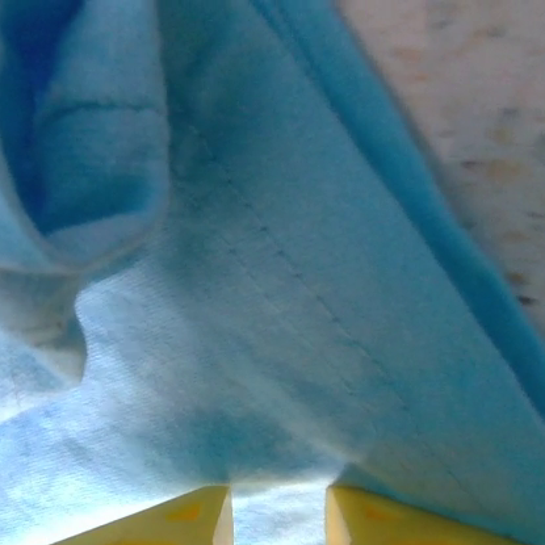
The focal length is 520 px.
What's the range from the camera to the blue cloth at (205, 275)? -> about 79 mm
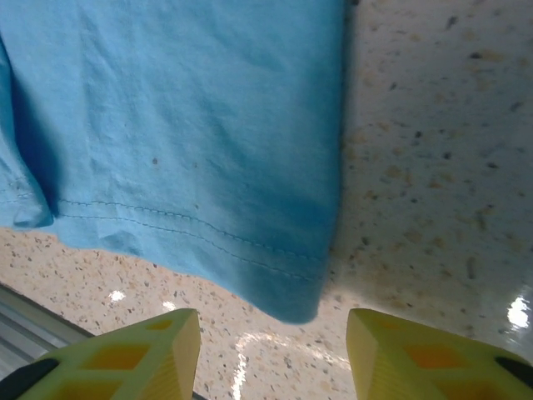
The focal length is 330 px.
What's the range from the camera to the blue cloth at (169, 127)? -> about 110 mm
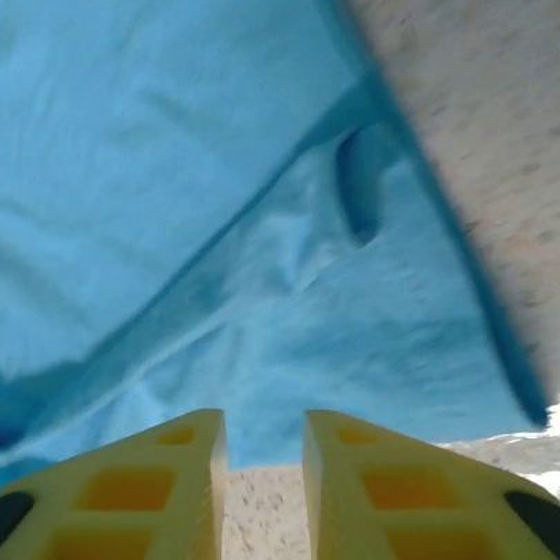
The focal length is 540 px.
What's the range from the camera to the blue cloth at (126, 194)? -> about 214 mm
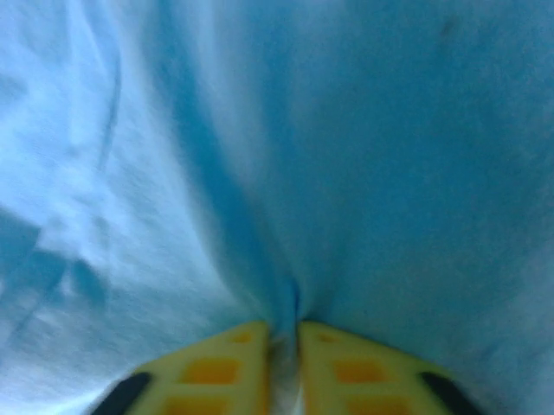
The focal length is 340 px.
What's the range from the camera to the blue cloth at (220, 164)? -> about 93 mm
